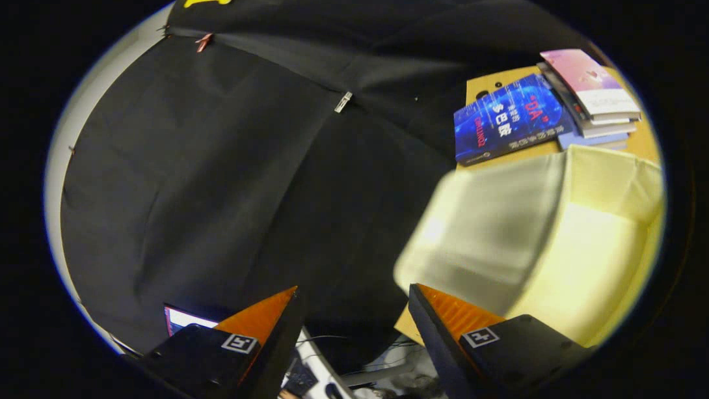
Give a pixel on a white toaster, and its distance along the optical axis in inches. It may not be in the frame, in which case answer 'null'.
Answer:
null
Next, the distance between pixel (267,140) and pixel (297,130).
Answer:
About 4.4 inches
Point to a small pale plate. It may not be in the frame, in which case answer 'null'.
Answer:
null
